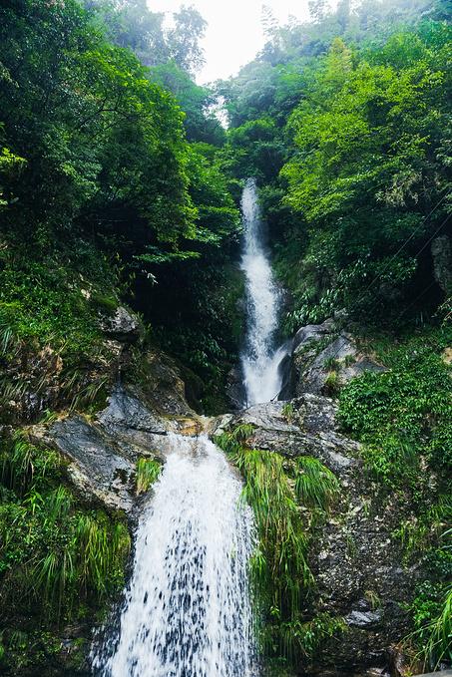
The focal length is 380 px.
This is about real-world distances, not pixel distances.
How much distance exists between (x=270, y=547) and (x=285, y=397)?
5279mm

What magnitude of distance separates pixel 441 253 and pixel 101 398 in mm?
8089

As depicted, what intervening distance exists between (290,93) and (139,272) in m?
15.3

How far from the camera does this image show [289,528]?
5.04m

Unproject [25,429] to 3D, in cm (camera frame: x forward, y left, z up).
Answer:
(528, 278, -126)

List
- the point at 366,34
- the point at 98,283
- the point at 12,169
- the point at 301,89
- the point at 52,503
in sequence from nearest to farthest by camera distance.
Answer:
the point at 52,503 → the point at 12,169 → the point at 98,283 → the point at 301,89 → the point at 366,34

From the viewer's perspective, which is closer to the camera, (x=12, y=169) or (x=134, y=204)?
(x=12, y=169)

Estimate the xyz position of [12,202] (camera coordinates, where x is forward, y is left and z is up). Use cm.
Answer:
(736, 412, 262)

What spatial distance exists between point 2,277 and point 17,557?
448cm

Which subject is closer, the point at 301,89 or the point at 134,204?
the point at 134,204

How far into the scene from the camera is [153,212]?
9516 mm

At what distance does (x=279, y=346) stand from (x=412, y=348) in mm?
4843

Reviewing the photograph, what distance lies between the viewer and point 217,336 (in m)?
12.4

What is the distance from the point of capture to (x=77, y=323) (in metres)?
7.01

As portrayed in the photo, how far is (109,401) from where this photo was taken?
670 centimetres

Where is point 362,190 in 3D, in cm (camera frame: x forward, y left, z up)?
(878, -315, 340)

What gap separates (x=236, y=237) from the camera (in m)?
16.2

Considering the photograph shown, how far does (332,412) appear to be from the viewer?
6859 millimetres

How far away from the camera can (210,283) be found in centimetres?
1321

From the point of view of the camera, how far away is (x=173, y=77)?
21.2 metres

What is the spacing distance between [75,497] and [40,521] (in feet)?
1.58

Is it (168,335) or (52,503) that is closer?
(52,503)

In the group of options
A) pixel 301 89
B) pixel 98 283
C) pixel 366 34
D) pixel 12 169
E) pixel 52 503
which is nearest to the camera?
pixel 52 503
